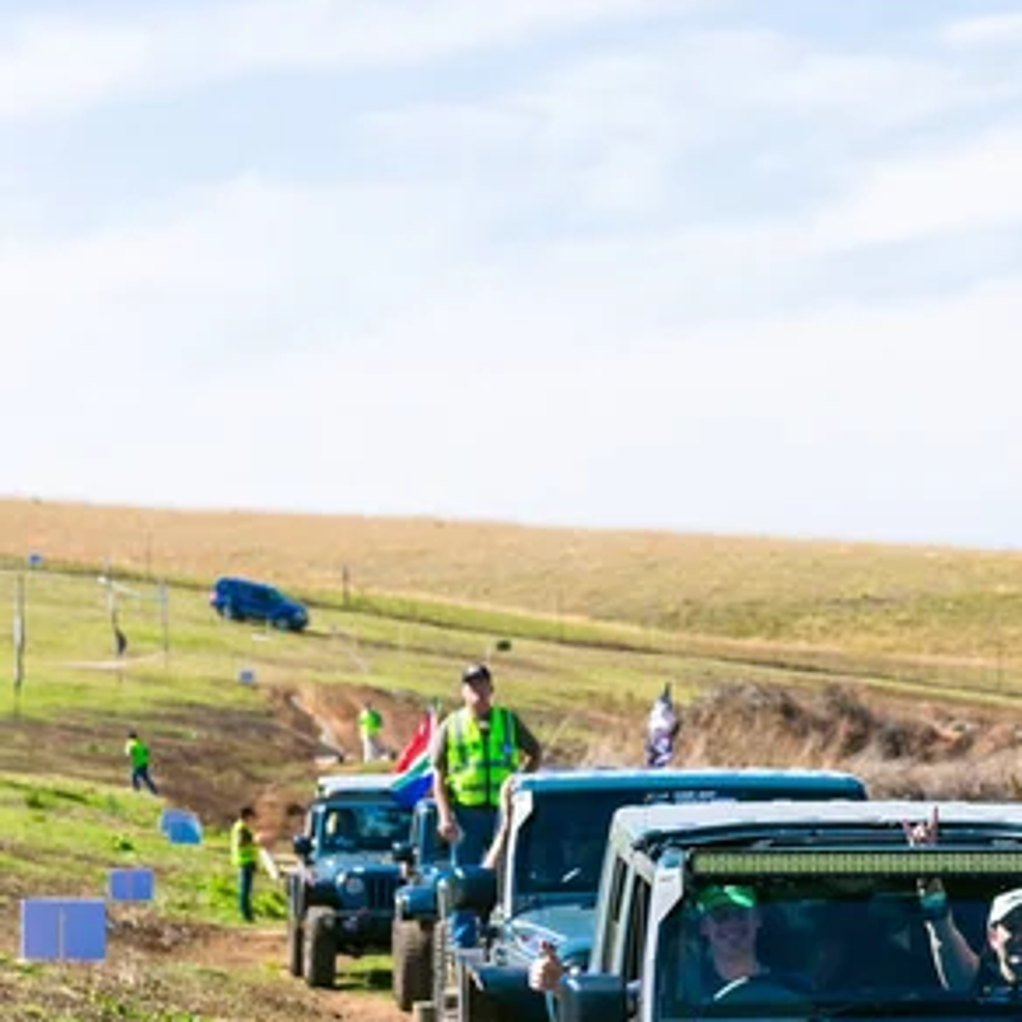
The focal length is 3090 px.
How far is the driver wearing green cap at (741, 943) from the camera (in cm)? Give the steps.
Edges: (734, 884), (754, 1001)
Actual size: about 35.1 cm
Apparent size = sqrt((754 - 734)^2 + (1001 - 884)^2) = 119 px
Distance = focal length * actual size / apparent size = 3090 * 35.1 / 119 = 911.4 cm
